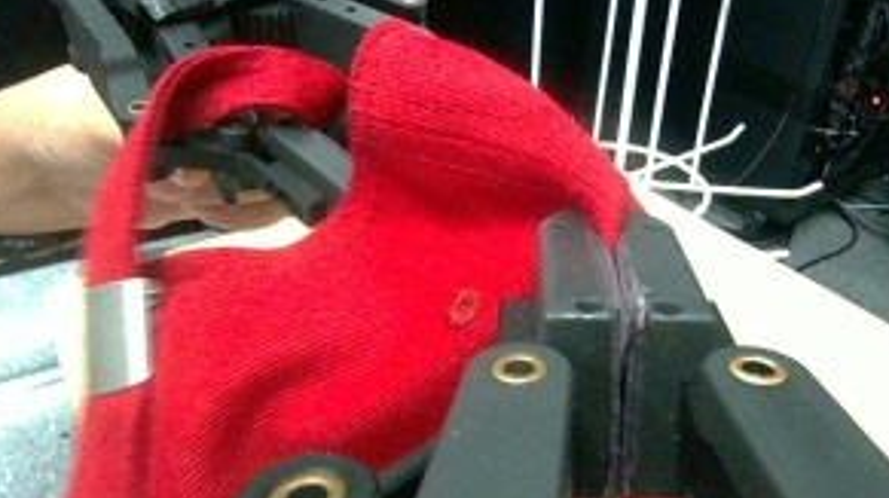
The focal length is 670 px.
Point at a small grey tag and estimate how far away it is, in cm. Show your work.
Position in the image: (117, 334)
Edges: (117, 282), (117, 389)
Size in the image = 389 - 282 = 107 px
Physical size ~ 1.9 cm
Distance from the camera = focal length * physical size / size in the image = 670 * 1.9 / 107 = 11.9 cm
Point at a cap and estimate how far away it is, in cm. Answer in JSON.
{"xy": [392, 297], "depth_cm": 11.6}
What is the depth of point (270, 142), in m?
0.160
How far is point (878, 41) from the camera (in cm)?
191.7
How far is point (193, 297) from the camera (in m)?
0.125
